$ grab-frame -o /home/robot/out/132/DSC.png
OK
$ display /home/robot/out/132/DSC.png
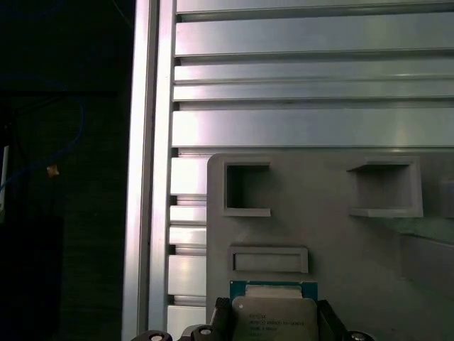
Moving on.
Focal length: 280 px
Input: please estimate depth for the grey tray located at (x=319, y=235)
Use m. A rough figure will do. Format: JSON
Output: {"value_m": 0.21}
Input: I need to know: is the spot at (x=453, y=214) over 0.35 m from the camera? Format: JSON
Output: {"value": false}
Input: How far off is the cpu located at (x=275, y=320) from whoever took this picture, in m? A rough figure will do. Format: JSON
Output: {"value_m": 0.12}
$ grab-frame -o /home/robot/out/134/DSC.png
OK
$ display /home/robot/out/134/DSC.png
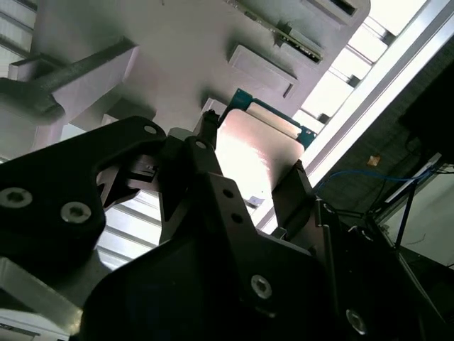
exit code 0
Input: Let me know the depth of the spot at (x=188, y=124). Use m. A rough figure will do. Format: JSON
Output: {"value_m": 0.26}
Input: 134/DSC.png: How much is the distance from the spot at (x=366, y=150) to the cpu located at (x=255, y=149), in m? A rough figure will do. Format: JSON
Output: {"value_m": 1.14}
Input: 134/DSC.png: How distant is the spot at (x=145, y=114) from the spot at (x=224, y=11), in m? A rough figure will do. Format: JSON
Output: {"value_m": 0.10}
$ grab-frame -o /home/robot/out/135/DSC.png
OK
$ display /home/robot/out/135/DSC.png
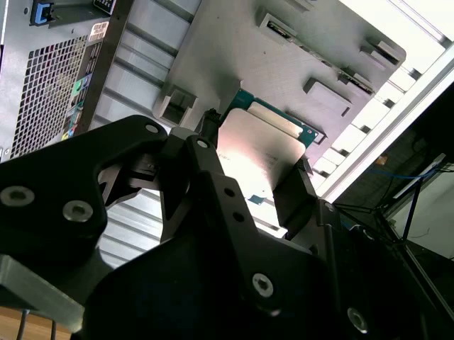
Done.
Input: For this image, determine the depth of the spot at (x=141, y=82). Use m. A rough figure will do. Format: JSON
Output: {"value_m": 0.33}
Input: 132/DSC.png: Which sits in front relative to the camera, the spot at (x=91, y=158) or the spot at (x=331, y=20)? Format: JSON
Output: {"value": "spot at (x=331, y=20)"}
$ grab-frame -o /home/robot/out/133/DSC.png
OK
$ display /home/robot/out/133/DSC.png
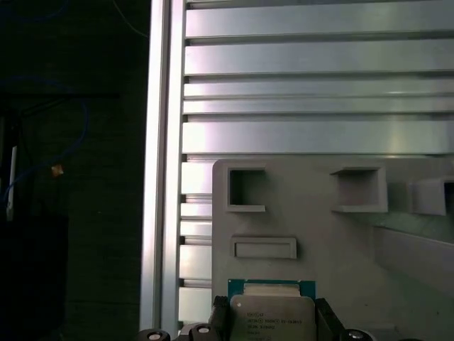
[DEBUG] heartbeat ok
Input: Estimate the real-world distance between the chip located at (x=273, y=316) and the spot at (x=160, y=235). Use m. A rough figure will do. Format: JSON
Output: {"value_m": 0.18}
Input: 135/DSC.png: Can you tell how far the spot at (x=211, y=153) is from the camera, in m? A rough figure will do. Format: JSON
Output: {"value_m": 0.11}
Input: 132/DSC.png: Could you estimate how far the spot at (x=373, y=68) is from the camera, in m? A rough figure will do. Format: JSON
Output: {"value_m": 0.22}
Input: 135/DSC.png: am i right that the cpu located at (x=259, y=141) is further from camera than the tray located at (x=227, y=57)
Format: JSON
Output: {"value": false}
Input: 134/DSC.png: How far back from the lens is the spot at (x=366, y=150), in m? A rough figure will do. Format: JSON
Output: {"value_m": 1.14}
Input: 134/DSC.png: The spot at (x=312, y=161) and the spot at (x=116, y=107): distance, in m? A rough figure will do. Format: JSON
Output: {"value_m": 0.19}
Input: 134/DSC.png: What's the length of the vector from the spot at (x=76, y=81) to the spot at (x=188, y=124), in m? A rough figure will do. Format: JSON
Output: {"value_m": 0.12}
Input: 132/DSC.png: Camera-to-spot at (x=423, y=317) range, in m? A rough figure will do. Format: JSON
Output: {"value_m": 0.20}
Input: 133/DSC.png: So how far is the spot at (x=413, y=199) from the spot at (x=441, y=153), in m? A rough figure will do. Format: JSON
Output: {"value_m": 0.06}
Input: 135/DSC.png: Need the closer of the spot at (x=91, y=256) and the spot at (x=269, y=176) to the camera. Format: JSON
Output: {"value": "spot at (x=91, y=256)"}
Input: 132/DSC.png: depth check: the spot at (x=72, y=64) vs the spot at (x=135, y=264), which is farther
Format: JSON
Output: {"value": "spot at (x=72, y=64)"}
